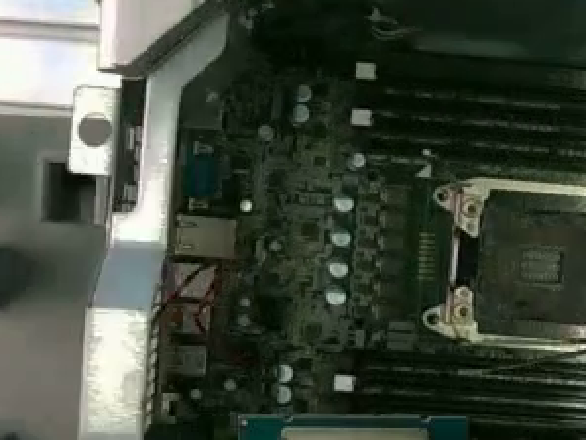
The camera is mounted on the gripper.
Query: Give the depth of the cpu socket at (535, 268) relative to the camera. [mm]
Result: Approx. 351 millimetres.
Query: Depth of the surface at (406, 205) from the viewer? [mm]
Result: Approx. 351 millimetres.
Query: Is the surface at (427, 433) more than 400 millimetres from where the picture was taken?
Result: No.
Query: I'm trying to tell which is farther from the camera, the surface at (160, 114) or the surface at (246, 120).
Result: The surface at (246, 120).
Query: Depth to the surface at (543, 158), please. [mm]
Result: Approx. 354 millimetres.
Query: please estimate depth for the surface at (46, 330)
[mm]
Result: Approx. 360 millimetres.
